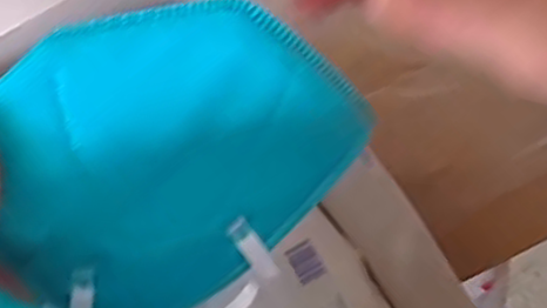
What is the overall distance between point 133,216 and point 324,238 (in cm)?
27.3

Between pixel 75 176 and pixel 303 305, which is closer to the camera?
pixel 75 176

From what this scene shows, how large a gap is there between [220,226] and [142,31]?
73mm

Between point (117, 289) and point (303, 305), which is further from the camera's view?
point (303, 305)

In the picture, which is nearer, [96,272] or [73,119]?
[73,119]

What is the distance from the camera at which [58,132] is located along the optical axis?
0.23m

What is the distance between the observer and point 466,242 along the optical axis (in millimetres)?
574

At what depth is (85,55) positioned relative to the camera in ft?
0.74

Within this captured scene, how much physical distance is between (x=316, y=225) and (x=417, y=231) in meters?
0.13

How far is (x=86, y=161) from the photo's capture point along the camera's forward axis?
238 mm

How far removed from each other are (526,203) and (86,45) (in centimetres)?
39.2

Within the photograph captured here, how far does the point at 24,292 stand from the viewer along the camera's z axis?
0.25 m

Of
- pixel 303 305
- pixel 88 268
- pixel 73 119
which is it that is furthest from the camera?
pixel 303 305

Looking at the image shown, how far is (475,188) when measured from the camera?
0.56 meters

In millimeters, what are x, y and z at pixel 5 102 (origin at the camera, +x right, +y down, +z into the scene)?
(-72, -14, 220)

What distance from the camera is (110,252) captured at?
25.8cm

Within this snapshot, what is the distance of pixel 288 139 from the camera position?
270mm

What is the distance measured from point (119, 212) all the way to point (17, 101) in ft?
0.16

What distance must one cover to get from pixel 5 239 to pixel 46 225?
1.3cm

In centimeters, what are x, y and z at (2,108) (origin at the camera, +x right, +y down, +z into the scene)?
(-7.3, -1.2, 22.1)

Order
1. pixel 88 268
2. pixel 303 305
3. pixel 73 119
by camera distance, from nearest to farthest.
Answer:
pixel 73 119
pixel 88 268
pixel 303 305

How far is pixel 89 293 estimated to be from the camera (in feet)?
0.85

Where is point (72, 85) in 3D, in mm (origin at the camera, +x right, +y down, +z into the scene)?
(-56, -19, 227)
